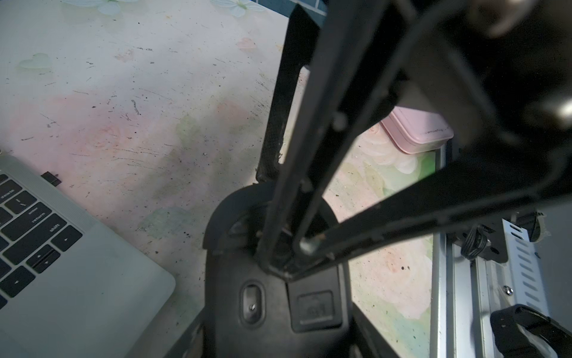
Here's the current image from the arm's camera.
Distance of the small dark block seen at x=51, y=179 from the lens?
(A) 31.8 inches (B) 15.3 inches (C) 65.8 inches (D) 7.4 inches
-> (D) 7.4 inches
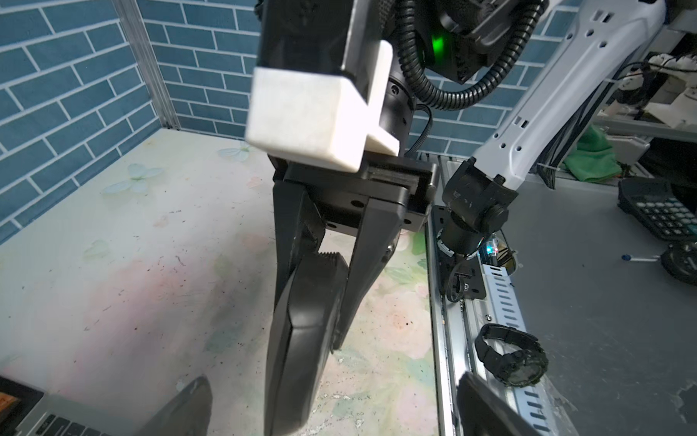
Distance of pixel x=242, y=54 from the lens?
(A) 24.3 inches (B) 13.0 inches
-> (A) 24.3 inches
